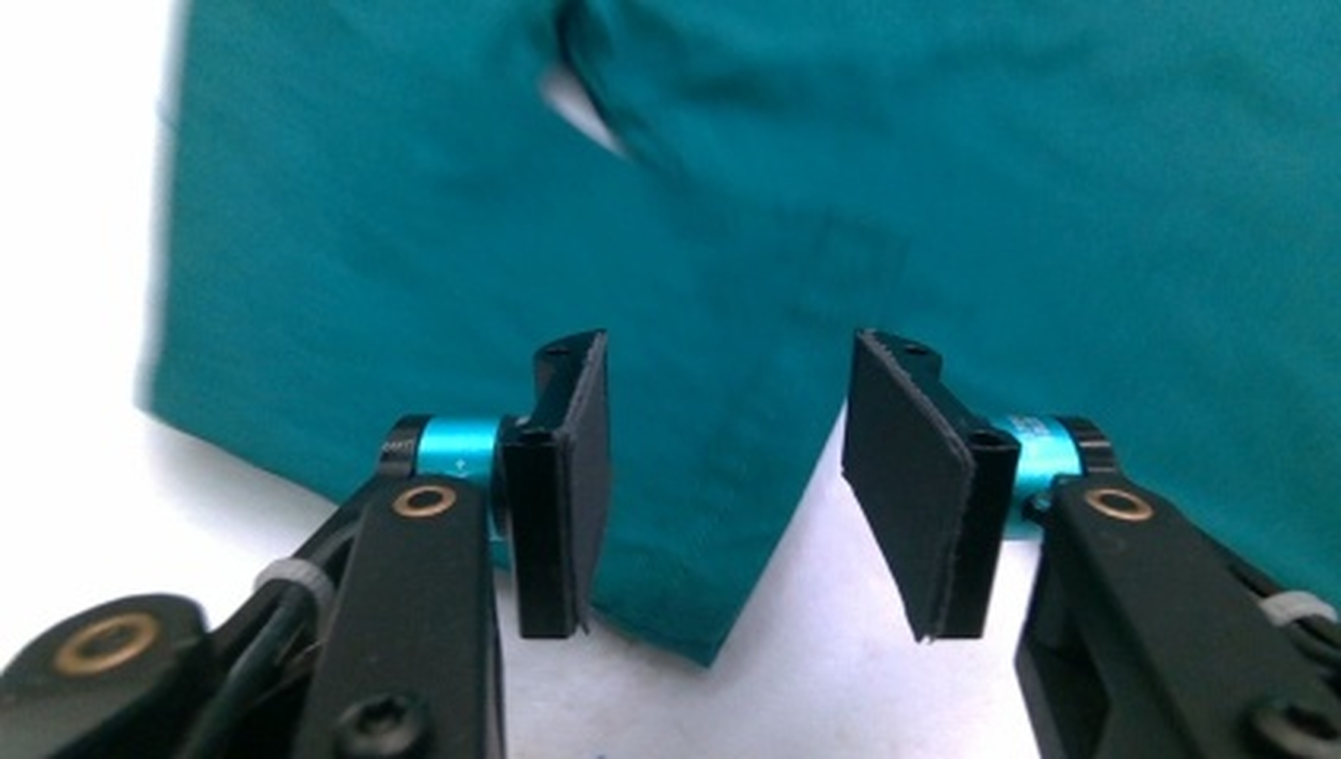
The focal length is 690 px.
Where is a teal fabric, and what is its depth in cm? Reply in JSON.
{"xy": [412, 229], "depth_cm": 16.4}
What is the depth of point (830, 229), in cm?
17.1
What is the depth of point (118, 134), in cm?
18.6
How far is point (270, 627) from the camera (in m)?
0.063
